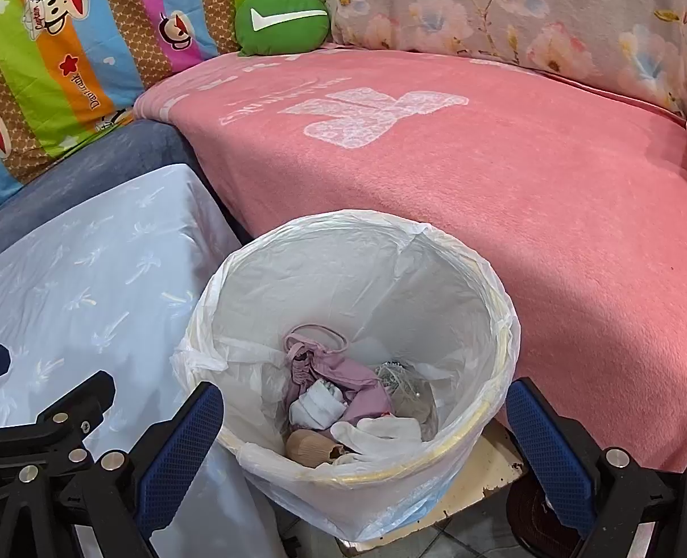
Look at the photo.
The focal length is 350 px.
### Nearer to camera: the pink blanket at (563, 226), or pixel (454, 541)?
The pink blanket at (563, 226)

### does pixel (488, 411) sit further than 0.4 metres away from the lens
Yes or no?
No

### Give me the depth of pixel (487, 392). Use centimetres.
19.3 centimetres

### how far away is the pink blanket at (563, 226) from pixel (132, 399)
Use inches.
15.3 inches

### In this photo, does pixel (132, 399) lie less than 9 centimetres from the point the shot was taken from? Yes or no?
No

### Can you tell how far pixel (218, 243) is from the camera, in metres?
0.514 metres

